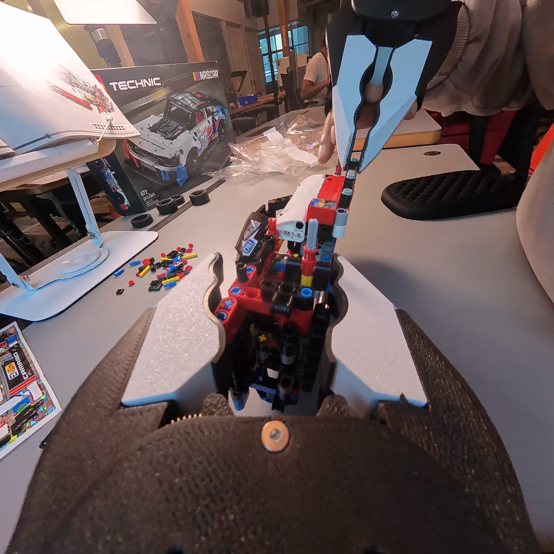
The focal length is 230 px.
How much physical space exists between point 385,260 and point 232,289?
236 millimetres

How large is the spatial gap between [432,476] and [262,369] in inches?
3.60

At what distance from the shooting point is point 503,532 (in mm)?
41

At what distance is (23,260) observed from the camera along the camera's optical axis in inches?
74.71

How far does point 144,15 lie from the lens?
1.643 ft

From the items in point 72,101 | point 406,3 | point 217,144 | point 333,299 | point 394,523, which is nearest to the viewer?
point 394,523

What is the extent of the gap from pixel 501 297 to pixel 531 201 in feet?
0.400

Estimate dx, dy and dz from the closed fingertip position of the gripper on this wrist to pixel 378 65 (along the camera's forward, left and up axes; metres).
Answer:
(0.051, -0.089, 0.171)

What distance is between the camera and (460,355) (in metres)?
0.182

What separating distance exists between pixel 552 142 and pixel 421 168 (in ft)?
0.904

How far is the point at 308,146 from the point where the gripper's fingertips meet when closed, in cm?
59.9

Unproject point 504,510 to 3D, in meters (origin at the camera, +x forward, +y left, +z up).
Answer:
(0.044, -0.043, -0.044)

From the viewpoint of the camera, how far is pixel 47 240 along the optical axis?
2041 mm

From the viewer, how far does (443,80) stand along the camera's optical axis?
25.5 cm

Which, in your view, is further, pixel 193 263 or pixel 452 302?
pixel 193 263

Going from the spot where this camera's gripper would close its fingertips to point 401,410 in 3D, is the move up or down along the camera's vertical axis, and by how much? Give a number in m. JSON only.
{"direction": "down", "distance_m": 0.048}

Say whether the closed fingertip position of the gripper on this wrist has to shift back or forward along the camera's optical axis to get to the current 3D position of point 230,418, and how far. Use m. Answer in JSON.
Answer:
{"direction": "back", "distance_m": 0.099}

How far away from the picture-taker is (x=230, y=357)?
10.6 cm

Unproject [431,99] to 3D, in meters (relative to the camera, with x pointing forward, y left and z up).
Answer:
(0.275, -0.183, 0.210)

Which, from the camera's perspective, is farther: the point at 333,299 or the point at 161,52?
the point at 161,52

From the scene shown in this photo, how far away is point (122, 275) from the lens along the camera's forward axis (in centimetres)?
35.4

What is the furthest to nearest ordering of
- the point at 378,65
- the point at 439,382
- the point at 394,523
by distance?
1. the point at 378,65
2. the point at 439,382
3. the point at 394,523

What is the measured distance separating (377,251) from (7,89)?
1.628 feet

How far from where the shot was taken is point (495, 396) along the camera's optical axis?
157mm

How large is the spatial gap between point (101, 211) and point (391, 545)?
7.919ft

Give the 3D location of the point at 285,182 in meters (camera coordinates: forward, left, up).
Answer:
(0.568, -0.020, 0.232)
